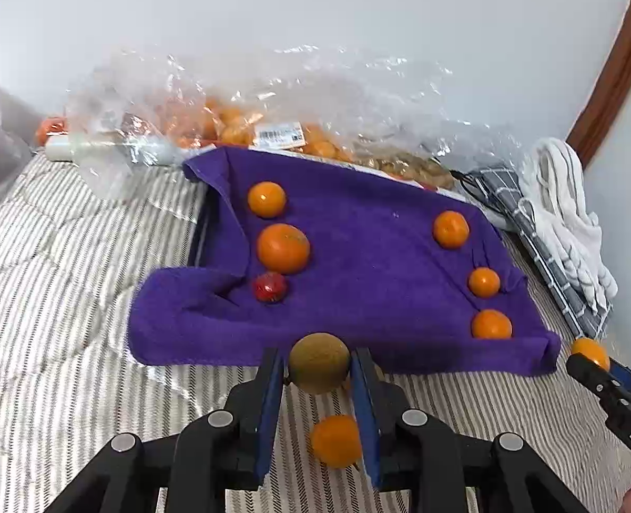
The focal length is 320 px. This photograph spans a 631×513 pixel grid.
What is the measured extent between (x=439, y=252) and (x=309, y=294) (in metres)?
0.172

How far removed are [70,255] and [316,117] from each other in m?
0.317

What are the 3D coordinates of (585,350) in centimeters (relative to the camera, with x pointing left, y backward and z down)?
(-20.3, -17.1, 6.7)

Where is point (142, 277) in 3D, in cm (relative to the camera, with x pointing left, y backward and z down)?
(13.2, -22.1, 1.4)

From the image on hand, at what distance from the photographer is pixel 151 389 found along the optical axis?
0.169 m

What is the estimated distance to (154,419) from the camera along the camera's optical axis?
15.7 centimetres

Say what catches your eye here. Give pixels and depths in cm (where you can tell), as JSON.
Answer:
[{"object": "purple towel", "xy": [373, 278], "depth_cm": 28.3}, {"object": "brownish-green round fruit", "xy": [319, 362], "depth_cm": 11.0}, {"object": "striped quilt", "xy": [31, 330]}, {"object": "loose orange", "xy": [336, 440], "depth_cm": 16.0}, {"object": "small red fruit", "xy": [270, 287], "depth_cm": 22.3}]

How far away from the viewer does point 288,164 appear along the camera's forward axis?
12.70 inches

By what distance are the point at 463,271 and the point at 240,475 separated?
324 mm

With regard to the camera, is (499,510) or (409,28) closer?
(499,510)

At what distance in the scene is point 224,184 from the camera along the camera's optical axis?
25.8 cm

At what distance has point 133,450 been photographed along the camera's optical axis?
0.059m

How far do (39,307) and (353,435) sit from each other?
23.6 centimetres

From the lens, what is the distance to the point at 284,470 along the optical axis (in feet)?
0.522

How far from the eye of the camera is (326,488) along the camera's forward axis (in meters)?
0.157

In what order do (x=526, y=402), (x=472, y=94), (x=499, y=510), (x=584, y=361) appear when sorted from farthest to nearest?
(x=472, y=94), (x=526, y=402), (x=584, y=361), (x=499, y=510)

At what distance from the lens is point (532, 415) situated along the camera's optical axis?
22.7cm

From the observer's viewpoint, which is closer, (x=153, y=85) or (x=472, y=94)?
(x=153, y=85)
